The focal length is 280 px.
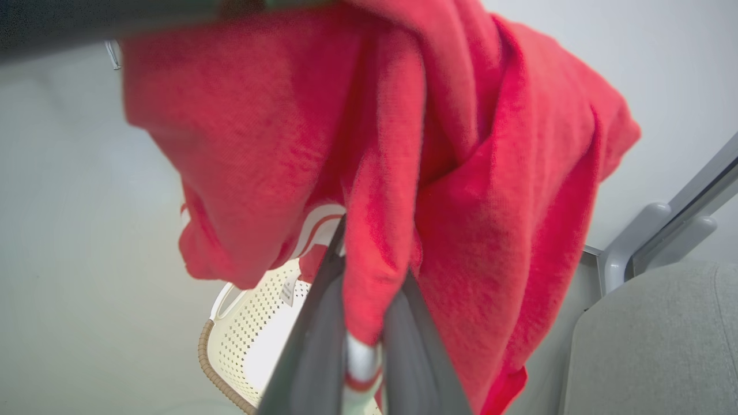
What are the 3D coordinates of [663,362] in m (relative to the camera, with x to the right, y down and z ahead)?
(0.299, 0.159, 0.263)

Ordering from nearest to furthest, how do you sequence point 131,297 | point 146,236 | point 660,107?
point 660,107 → point 131,297 → point 146,236

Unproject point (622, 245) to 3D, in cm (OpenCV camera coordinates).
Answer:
(54.8, 8.7, 58.1)

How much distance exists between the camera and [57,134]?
1.02 m

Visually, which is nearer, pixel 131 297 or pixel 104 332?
pixel 104 332

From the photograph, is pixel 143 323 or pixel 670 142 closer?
pixel 670 142

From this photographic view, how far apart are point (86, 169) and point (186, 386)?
84.7 centimetres

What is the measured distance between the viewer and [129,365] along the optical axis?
49.9 centimetres

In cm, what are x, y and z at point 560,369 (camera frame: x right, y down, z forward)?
(36.8, 31.3, 51.7)

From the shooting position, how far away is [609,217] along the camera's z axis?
564mm

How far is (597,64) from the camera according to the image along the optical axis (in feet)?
1.40

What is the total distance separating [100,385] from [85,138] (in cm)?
98.5

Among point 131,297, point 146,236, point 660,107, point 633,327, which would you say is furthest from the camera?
point 146,236

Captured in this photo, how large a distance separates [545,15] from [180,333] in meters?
0.85

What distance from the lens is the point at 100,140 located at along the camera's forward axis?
3.300 feet

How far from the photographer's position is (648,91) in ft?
1.35

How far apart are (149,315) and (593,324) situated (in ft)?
2.64

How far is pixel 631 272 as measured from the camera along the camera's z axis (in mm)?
589

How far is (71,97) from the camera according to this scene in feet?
4.07

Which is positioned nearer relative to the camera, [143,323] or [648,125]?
[648,125]

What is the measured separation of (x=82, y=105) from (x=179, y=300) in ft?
4.05

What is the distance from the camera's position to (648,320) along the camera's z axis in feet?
1.01

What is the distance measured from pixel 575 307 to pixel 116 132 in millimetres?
1570
